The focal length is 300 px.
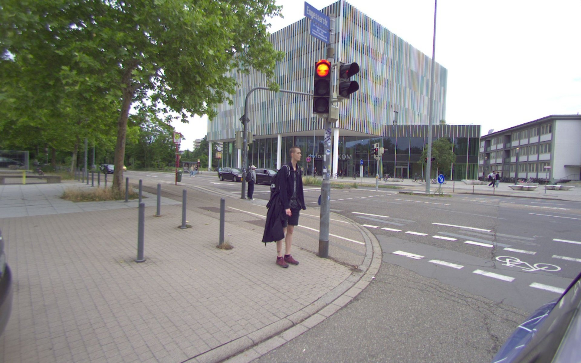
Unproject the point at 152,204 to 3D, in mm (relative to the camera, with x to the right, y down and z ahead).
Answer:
(-4513, 848, 10117)

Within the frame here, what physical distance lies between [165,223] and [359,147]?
2183 inches

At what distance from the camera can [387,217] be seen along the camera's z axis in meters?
10.0

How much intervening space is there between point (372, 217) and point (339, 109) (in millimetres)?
5894

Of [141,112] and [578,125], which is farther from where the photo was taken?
[578,125]

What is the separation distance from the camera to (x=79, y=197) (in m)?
10.6

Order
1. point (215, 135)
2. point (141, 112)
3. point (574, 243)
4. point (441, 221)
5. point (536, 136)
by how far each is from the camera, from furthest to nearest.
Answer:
1. point (215, 135)
2. point (536, 136)
3. point (141, 112)
4. point (441, 221)
5. point (574, 243)

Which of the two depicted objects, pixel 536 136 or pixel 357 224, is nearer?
pixel 357 224

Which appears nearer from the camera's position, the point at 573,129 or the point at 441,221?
the point at 441,221

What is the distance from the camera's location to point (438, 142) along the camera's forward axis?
37.6 m

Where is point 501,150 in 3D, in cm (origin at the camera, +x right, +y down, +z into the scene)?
(4978, -611, 6957)

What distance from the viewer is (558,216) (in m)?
10.7

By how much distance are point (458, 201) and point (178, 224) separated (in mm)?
14081

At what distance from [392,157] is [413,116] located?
45.9 ft

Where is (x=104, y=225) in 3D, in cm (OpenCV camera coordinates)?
(-402, 101, 663)

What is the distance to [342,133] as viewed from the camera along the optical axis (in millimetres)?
56153

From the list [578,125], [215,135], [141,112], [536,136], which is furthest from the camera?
[215,135]

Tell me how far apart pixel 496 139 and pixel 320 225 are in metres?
83.7

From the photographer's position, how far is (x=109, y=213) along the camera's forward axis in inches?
322

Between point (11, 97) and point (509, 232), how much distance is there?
1257 centimetres

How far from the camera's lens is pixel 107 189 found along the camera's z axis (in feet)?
37.4

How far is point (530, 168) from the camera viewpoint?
57158mm

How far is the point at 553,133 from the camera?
167 feet
